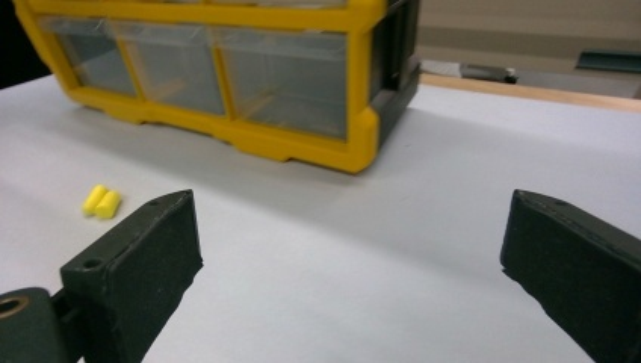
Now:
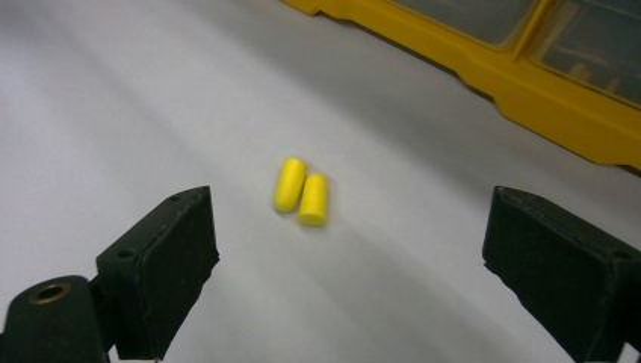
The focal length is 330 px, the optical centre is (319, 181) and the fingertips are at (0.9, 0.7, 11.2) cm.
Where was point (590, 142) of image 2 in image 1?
[275, 151]
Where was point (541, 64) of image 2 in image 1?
[247, 120]
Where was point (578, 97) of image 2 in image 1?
[264, 130]
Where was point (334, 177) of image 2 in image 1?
[128, 194]
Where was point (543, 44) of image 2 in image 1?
[248, 111]
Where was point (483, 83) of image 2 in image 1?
[223, 136]
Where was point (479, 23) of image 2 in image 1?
[210, 106]
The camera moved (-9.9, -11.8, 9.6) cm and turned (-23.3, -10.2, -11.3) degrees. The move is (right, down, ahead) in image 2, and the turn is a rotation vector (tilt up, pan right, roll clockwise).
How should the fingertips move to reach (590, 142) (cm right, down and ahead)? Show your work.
In image 1: (275, 151)
Lens distortion: small
Without the rotation = (275, 151) rotated by (23.3, 10.2, 11.3) degrees = (355, 0)
Shift in x = 355 - 590 = -235 px
Pixels from centre = 355 - 319 = 36 px
Depth = (focal length · move right - pixels from centre · move ahead) / shift = (330 · (-9.9) - 36 · 9.6) / (-235) = (-3267 - 345.6) / (-235) = -3612.6 / (-235) = 15.4 cm
Right of the camera ≈ 12.8 cm
Down from the camera ≈ -1.8 cm
From the fingertips = (right, down, depth) - fingertips = (12.8, -1.8, 15.4) - (0.9, 0.7, 11.2) = (11.9, -2.5, 4.2) cm
Between the fingers? no
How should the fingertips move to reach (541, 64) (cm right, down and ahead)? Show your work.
In image 1: (247, 120)
Lens distortion: small
Without the rotation = (247, 120) rotated by (23.3, 10.2, 11.3) degrees = (330, -46)
Shift in x = 330 - 541 = -211 px
Pixels from centre = 330 - 319 = 11 px
Depth = (focal length · move right - pixels from centre · move ahead) / shift = (330 · (-9.9) - 11 · 9.6) / (-211) = (-3267 - 105.6) / (-211) = -3372.6 / (-211) = 16.0 cm
Right of the camera = (x - centre x) · depth / focal length = (541 - 319) · 16.0 / 330 = 10.8 cm
Down from the camera = (y - centre y) · depth / focal length = (64 - 181) · 16.0 / 330 = -5.7 cm
From the fingertips = (right, down, depth) - fingertips = (10.8, -5.7, 16.0) - (0.9, 0.7, 11.2) = (9.9, -6.4, 4.8) cm
Between the fingers? no
